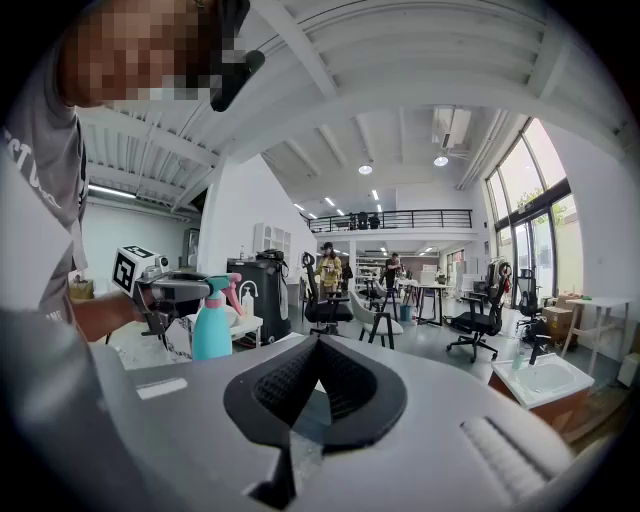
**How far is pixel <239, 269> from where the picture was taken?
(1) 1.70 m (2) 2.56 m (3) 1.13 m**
(1) 1.70 m

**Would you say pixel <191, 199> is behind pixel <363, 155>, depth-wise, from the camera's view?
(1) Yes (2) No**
(2) No

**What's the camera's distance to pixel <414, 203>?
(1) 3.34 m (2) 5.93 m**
(2) 5.93 m

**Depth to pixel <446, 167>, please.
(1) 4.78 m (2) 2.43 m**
(1) 4.78 m

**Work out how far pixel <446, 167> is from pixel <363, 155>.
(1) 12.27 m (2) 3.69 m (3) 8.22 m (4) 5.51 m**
(2) 3.69 m

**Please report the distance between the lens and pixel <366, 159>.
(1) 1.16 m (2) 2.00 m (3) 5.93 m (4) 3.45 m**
(3) 5.93 m

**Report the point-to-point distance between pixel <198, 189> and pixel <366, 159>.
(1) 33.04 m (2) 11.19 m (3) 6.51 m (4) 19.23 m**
(3) 6.51 m

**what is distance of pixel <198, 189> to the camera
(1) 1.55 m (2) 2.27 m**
(2) 2.27 m

